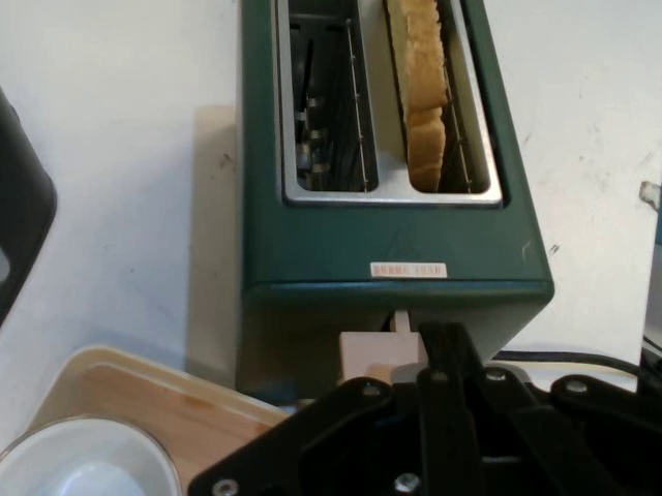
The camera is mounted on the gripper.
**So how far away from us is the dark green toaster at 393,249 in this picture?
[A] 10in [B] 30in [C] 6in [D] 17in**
A

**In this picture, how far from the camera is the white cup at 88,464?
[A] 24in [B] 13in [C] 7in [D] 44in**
B

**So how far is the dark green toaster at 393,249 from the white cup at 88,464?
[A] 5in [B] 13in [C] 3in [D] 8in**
D

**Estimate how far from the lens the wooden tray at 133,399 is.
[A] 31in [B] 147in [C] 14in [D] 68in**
C

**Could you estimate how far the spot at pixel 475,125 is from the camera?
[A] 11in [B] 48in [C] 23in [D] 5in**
A

